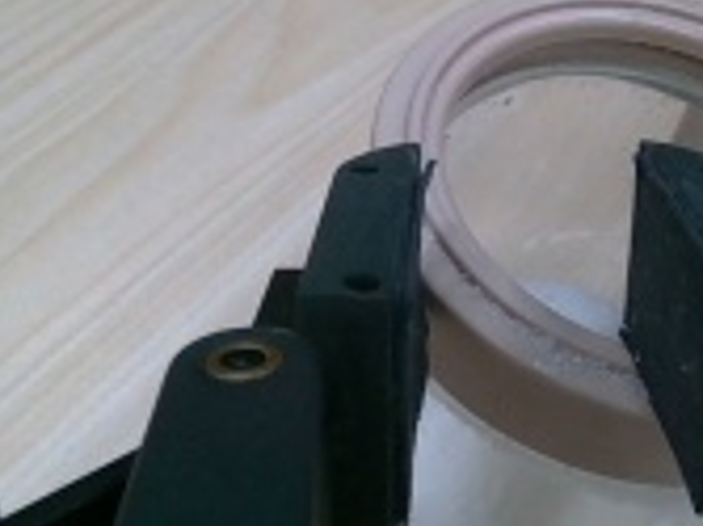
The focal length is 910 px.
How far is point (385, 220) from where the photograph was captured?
0.091 m

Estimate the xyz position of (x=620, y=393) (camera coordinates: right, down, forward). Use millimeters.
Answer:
(29, 14, 96)

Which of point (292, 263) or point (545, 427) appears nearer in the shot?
point (545, 427)

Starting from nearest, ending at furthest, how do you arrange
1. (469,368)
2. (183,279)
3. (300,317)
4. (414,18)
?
(300,317), (469,368), (183,279), (414,18)

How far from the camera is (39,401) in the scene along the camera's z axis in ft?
0.647

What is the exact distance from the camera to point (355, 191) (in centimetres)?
9.7

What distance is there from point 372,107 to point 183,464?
198 millimetres

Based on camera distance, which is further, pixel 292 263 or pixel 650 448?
pixel 292 263

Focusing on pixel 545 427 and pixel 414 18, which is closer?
pixel 545 427

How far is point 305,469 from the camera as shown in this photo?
0.064 meters

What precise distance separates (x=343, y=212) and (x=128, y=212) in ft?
0.476

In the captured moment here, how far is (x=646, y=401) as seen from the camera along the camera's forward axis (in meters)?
0.095

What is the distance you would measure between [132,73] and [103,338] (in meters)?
0.085

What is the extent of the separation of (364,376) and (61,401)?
0.134 meters

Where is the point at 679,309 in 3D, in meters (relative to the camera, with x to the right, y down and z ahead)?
(0.032, 0.005, 0.086)

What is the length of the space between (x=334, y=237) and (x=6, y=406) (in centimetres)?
13.2

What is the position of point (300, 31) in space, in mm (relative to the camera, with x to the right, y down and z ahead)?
(-14, -69, 272)

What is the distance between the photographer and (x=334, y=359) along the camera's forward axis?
8.0 centimetres

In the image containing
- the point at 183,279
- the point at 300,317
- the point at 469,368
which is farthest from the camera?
the point at 183,279

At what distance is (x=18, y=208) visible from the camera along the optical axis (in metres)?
0.227

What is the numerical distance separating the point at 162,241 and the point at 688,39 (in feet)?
0.441

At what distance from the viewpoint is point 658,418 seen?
9.3 cm

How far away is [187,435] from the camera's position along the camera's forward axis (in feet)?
0.223
